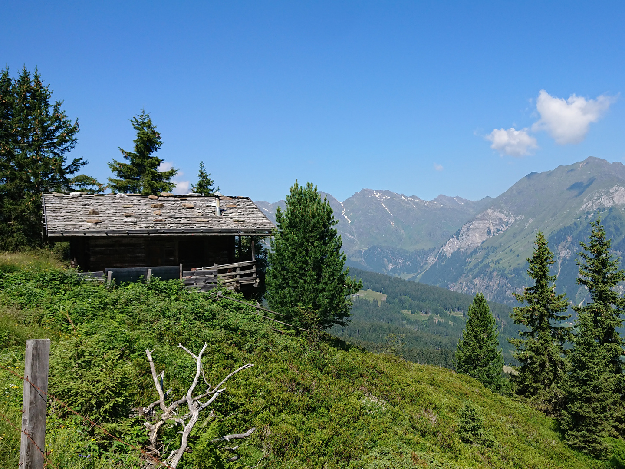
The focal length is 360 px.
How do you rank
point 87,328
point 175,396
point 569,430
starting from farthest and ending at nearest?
point 569,430 → point 87,328 → point 175,396

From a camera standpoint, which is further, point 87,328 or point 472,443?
point 472,443

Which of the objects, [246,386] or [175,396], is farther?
[246,386]

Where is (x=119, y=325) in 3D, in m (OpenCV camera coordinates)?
(-6.10, 2.87, 11.41)

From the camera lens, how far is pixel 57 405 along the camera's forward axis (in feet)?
19.9

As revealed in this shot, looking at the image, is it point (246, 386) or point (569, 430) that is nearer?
point (246, 386)

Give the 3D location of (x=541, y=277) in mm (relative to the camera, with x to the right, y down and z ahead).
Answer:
(18399, 3444, 29479)

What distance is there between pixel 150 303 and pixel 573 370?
2405 cm

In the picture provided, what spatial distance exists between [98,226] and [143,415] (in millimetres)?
16050

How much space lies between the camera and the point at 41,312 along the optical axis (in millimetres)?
11006

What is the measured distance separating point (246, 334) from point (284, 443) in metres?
6.45

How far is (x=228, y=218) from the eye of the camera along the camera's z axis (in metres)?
23.3

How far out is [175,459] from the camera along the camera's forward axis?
5215 mm

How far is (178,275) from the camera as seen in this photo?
1976 centimetres

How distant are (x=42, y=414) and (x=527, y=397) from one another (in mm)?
33182

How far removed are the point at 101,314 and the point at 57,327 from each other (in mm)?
2190

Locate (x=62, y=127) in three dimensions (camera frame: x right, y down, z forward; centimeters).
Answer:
(-2157, -918, 3118)

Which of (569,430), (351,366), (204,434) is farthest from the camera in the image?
(569,430)

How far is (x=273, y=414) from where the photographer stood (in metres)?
10.2

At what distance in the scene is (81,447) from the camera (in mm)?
5335

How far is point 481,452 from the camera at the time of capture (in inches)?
506

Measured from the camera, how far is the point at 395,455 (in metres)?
9.78

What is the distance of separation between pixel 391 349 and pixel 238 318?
23.8 metres
